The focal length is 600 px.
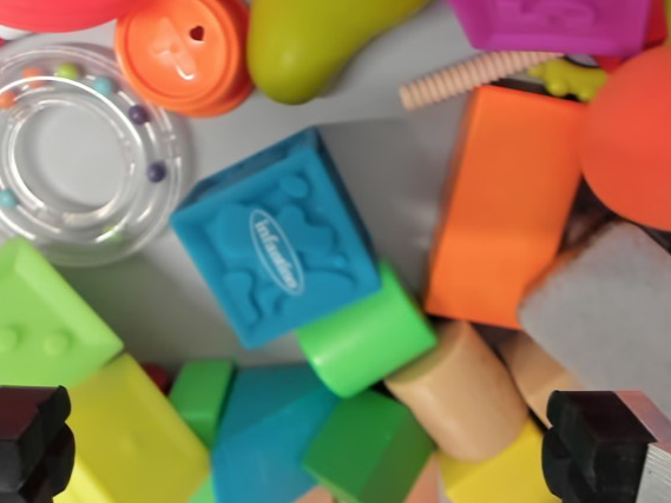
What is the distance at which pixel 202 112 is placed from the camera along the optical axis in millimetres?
224

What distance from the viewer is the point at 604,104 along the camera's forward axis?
0.187m

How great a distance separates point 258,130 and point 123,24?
0.203 feet

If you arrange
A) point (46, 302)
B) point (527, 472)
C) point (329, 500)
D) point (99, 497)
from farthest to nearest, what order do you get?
point (329, 500), point (527, 472), point (46, 302), point (99, 497)

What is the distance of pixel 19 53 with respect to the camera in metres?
0.225

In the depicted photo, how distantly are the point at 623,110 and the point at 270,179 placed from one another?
0.109m

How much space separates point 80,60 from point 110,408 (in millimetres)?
129

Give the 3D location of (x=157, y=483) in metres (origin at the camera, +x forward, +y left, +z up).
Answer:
(0.198, 0.059, -0.077)

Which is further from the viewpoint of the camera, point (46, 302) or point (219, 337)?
point (219, 337)

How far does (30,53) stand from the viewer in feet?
0.735

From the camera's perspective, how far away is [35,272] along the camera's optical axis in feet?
0.695

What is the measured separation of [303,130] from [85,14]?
8.9cm

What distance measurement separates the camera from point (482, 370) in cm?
23.4

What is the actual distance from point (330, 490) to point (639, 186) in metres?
0.161

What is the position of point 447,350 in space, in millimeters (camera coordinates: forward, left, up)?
(233, -44, -39)

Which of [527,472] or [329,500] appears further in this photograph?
[329,500]

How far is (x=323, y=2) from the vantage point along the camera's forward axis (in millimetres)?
178

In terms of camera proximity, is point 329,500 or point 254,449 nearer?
point 254,449

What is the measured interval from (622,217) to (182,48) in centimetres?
15.7

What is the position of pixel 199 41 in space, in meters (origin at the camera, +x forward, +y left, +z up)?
(0.199, 0.045, 0.070)

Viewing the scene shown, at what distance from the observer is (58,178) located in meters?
0.242

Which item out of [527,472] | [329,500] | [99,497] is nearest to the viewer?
[99,497]

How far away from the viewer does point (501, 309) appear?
0.240 metres
